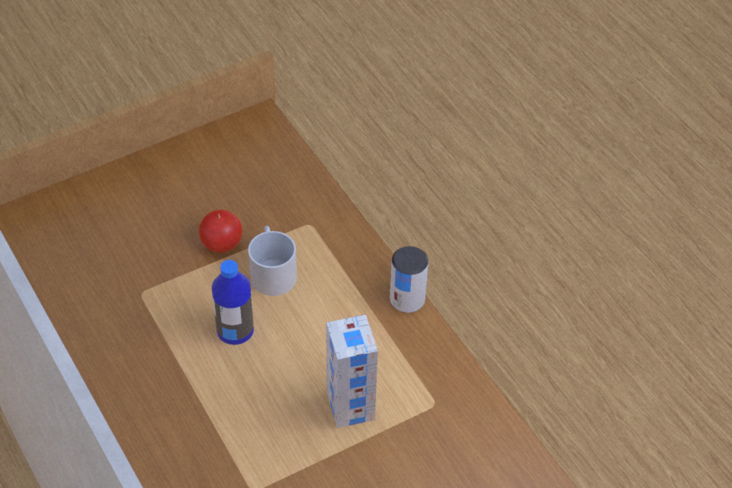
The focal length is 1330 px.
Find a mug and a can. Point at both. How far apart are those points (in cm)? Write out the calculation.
Mug: pixel (272, 262), depth ≈ 253.6 cm
Can: pixel (409, 279), depth ≈ 239.0 cm
Offset across the image ≈ 25.6 cm
Depth offset = 253.6 - 239.0 = 14.6 cm
Total distance = √(offset across the image² + depth offset²) = √(25.6² + 14.6²) = 29.5 cm
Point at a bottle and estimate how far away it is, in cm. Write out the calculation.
Pixel: (232, 305)
Opposite edges: (213, 304), (251, 300)
Apparent size = √((251 - 213)² + (304 - 300)²) = 38 px
Physical size ≈ 6.5 cm
Distance = focal length · physical size / apparent size = 1330 · 6.5 / 38 = 227.5 cm
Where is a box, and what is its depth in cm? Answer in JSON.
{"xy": [351, 370], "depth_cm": 218.3}
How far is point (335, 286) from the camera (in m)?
2.508
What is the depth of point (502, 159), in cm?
366.0
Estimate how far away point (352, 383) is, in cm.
221.4
